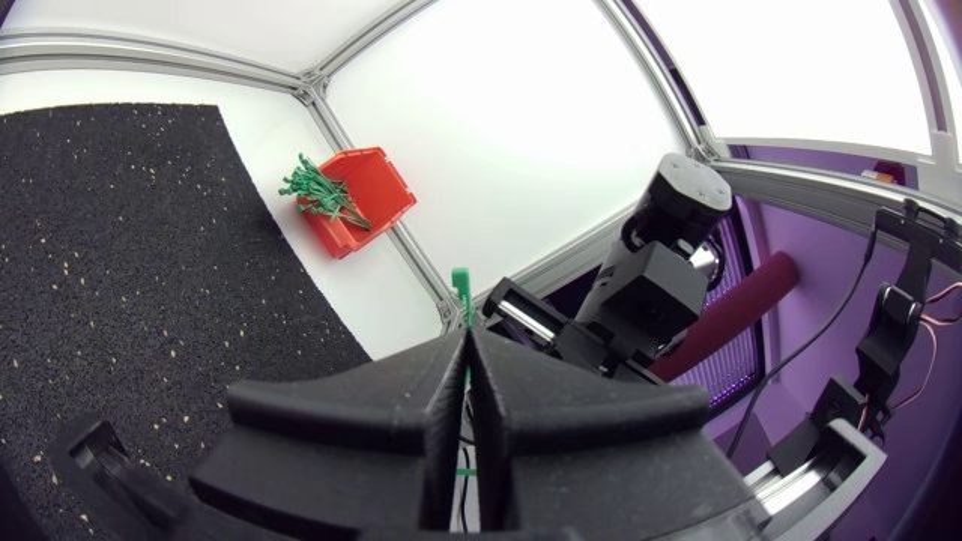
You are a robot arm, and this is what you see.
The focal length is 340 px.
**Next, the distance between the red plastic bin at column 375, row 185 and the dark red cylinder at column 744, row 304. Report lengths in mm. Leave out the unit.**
2568

